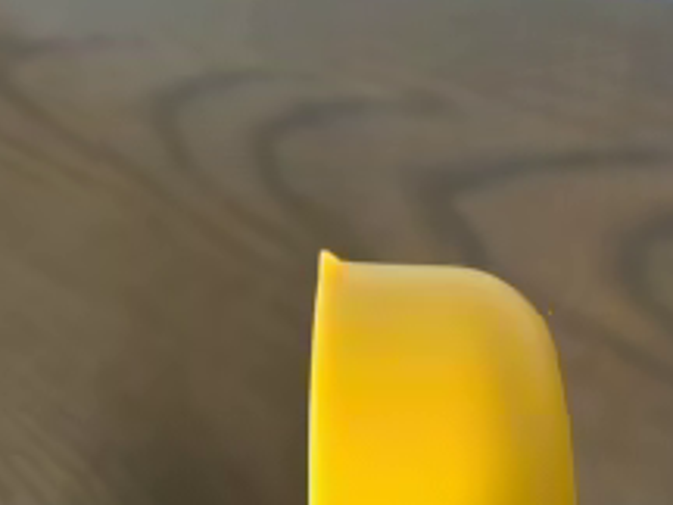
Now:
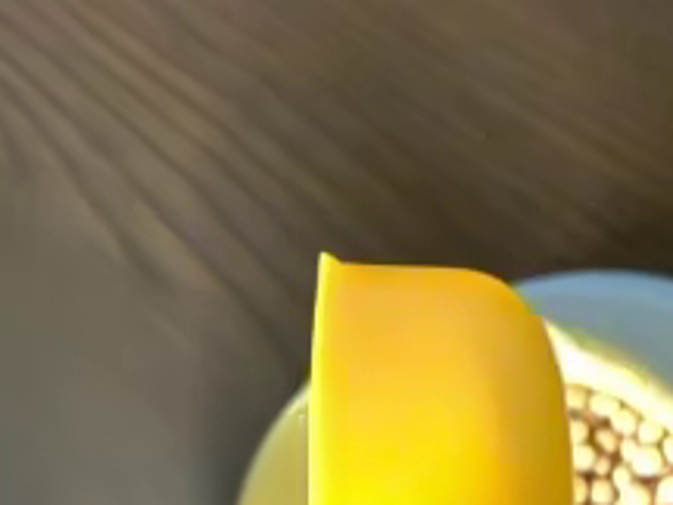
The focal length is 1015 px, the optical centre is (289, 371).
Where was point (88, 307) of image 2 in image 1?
out of view
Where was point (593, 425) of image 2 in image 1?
out of view
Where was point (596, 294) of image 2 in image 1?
out of view
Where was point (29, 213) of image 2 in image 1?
out of view
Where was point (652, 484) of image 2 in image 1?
out of view
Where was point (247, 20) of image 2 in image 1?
[97, 404]
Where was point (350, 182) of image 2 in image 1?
out of view
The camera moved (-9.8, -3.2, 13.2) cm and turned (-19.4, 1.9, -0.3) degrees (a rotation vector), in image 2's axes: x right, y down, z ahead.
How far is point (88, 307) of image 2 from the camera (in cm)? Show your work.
In image 1: out of view, so can't triangulate
Depth ≈ 37.8 cm
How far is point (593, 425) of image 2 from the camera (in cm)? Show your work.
In image 1: out of view, so can't triangulate
Depth ≈ 22.1 cm
